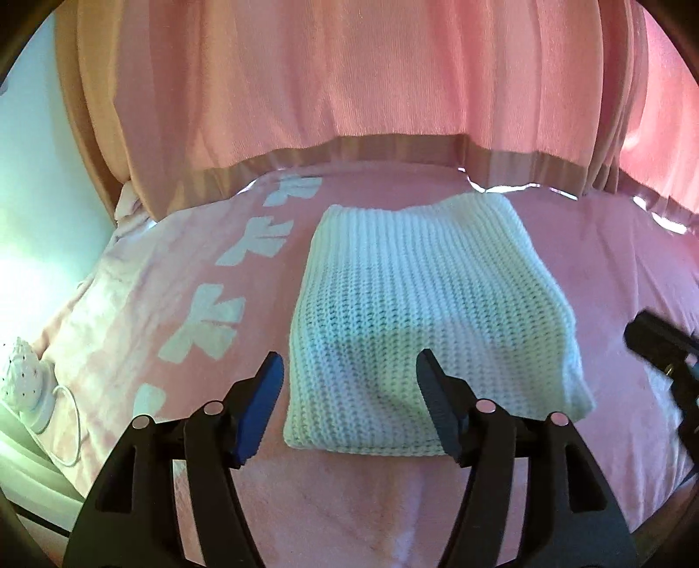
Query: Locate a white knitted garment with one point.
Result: 420,319
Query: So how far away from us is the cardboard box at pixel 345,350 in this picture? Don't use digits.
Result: not in view
